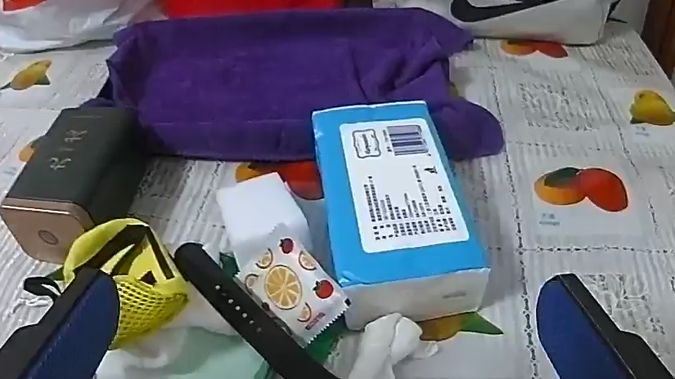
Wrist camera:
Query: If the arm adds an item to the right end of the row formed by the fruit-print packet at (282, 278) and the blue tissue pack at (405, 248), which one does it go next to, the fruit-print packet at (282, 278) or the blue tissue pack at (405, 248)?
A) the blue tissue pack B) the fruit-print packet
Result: A) the blue tissue pack
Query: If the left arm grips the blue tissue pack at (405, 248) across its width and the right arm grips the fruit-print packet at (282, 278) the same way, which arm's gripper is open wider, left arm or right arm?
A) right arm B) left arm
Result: B) left arm
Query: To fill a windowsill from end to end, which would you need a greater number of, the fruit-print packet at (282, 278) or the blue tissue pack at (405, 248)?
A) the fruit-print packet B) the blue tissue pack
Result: A) the fruit-print packet
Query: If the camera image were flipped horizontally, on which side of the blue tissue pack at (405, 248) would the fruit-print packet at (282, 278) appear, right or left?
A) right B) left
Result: A) right
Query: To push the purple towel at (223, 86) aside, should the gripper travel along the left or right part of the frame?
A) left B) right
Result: A) left
